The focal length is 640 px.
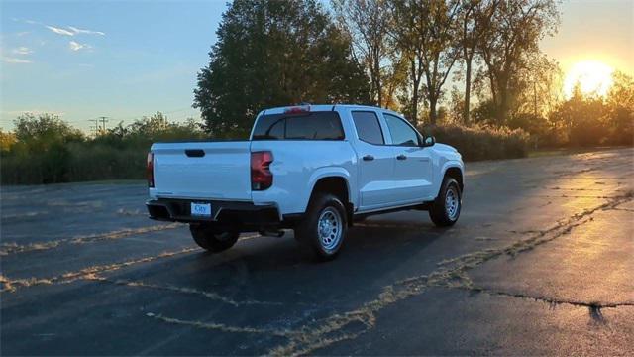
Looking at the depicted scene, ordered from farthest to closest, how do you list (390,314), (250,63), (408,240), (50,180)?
(250,63), (50,180), (408,240), (390,314)

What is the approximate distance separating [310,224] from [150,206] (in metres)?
2.02

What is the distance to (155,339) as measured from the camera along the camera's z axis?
16.8ft

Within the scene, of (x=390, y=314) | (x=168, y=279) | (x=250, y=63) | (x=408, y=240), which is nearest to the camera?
(x=390, y=314)

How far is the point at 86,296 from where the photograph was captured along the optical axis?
21.6 ft

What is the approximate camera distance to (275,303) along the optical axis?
6.09 metres

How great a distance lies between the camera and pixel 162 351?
4.85 metres

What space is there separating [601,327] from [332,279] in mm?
2839

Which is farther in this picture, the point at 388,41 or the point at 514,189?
the point at 388,41

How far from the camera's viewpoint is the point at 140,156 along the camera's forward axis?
131 ft

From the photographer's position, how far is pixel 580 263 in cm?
753

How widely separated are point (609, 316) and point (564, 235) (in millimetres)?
4147

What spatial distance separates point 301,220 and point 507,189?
433 inches

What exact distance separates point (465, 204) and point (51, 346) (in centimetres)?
1046

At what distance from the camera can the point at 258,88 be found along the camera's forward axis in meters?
51.4

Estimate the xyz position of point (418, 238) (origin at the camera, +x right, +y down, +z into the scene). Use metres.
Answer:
(1.51, 0.89, 9.59)

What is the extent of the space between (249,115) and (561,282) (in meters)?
47.0

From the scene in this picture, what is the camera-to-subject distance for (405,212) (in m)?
12.8

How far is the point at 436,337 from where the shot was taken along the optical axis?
5.02 meters

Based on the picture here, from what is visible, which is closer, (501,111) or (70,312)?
(70,312)

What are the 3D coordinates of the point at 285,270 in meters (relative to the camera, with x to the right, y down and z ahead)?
(-0.37, 1.09, 7.62)

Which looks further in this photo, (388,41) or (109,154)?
(388,41)

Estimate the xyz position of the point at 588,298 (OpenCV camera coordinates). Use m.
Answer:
(2.55, 1.13, 6.02)
